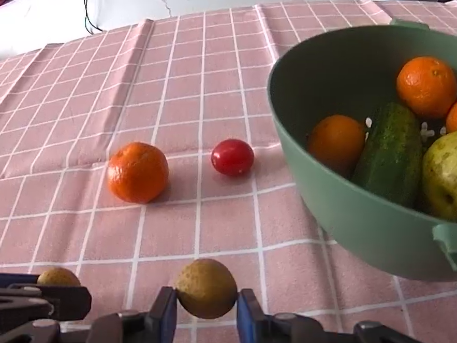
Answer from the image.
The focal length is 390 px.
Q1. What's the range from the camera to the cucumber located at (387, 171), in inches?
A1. 7.0 in from the camera.

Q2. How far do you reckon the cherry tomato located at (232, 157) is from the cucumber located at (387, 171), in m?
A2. The distance is about 0.111 m.

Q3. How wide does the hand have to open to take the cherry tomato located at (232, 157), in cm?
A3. Just about 2.8 cm.

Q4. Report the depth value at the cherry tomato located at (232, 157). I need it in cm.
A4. Looks like 26.0 cm.

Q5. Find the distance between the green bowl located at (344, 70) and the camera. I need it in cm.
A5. Its depth is about 25.1 cm.

